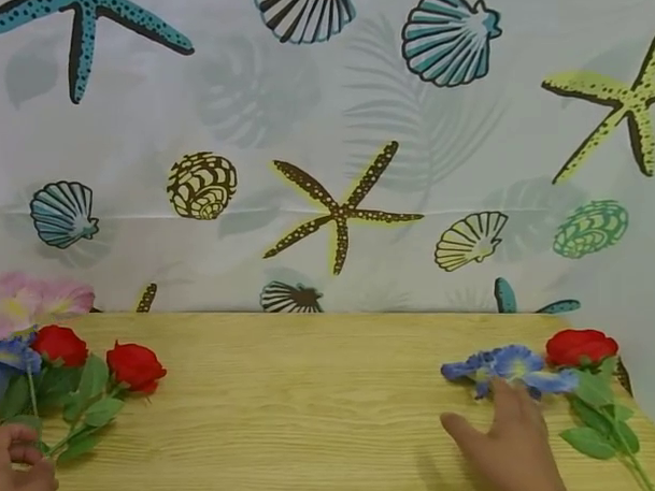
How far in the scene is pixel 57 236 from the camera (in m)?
0.62

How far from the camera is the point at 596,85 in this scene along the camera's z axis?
2.149 feet

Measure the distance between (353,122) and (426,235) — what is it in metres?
0.21

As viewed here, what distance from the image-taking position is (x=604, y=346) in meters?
0.75

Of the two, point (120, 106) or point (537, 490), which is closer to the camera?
point (537, 490)

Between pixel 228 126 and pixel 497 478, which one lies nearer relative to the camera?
pixel 497 478

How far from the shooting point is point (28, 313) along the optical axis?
400 millimetres

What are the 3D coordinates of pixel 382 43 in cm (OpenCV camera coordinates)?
(4.9, -21.7, 56.6)

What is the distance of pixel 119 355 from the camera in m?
0.59

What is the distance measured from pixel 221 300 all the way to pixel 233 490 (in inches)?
11.75

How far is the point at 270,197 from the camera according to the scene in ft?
2.15

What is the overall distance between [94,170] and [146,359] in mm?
248

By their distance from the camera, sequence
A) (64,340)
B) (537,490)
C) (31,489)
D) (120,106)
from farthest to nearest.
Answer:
(64,340)
(120,106)
(537,490)
(31,489)

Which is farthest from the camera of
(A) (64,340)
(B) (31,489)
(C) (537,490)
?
(A) (64,340)

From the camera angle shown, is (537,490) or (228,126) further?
(228,126)

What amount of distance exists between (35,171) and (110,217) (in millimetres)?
103

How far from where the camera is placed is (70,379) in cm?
59.2

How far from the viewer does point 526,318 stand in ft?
2.87

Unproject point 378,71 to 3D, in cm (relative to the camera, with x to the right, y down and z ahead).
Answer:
(4.7, -19.4, 58.3)

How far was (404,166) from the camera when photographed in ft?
2.16

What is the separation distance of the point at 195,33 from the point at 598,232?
0.58m

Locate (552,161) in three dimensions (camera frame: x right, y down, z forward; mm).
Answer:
(254, -106, 710)

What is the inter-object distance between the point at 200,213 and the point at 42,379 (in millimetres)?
293
